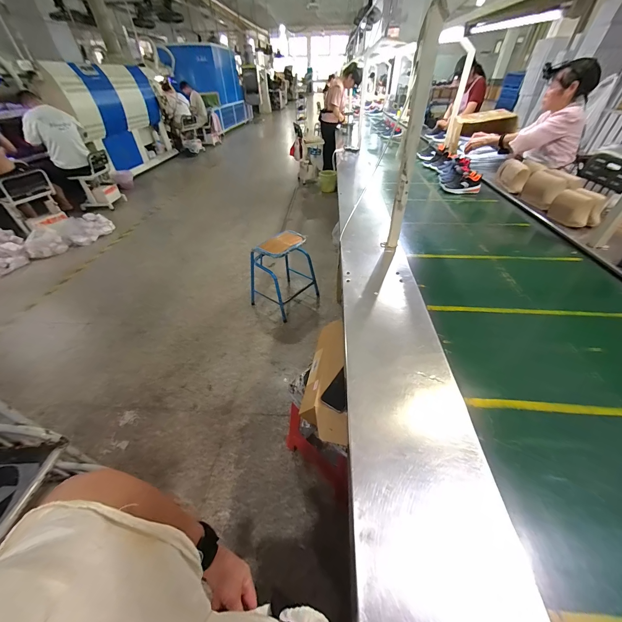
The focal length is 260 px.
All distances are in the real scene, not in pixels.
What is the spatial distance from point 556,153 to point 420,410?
187.6 cm

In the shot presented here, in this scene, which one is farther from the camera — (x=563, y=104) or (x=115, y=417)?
(x=563, y=104)

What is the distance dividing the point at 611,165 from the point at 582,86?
0.598m

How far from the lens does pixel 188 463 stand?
1120mm

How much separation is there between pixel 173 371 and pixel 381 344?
121.5 centimetres

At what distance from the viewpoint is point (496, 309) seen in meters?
0.840

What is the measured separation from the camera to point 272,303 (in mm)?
1837

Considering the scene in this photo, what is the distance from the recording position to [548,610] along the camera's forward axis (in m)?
0.378

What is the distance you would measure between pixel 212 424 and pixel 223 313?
80.2 centimetres

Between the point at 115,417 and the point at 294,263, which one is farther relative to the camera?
the point at 294,263

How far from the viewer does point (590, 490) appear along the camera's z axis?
1.630 feet

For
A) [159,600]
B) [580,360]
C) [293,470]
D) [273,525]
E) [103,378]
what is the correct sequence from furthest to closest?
[103,378] > [293,470] > [273,525] > [580,360] > [159,600]

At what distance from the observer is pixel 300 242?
5.320 ft

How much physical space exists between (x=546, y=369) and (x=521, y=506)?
452 millimetres

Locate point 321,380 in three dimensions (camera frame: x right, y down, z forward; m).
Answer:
(0.033, 0.212, 0.798)

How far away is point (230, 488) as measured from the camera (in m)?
1.061

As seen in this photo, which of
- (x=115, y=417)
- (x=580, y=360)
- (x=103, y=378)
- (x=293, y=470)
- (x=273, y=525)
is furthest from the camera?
(x=103, y=378)

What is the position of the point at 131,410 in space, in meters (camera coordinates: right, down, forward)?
(-0.887, 0.489, 1.290)

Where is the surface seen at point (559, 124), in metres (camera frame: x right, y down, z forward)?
(1.346, -1.010, 1.415)

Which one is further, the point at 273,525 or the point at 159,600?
the point at 273,525

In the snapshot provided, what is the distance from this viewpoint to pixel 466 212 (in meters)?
1.685

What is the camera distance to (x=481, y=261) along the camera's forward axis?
1031mm

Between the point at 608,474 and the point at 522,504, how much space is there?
20.1cm
